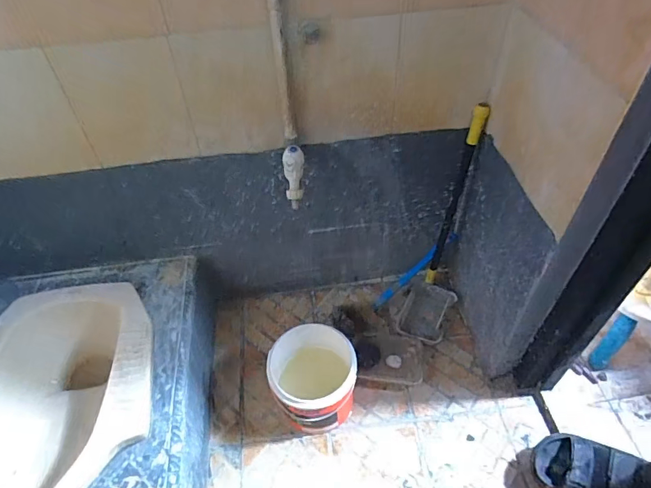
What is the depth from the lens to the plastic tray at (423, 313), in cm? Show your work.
Edges: (436, 285), (414, 338)
Physical size parallel to the image plane ≈ 15.1 cm
Apparent size = √((436 − 414)² + (338 − 285)²) = 57 px
Focal length ≈ 430 px
Distance from the camera = focal length × physical size / apparent size = 430 × 15.1 / 57 = 113.9 cm
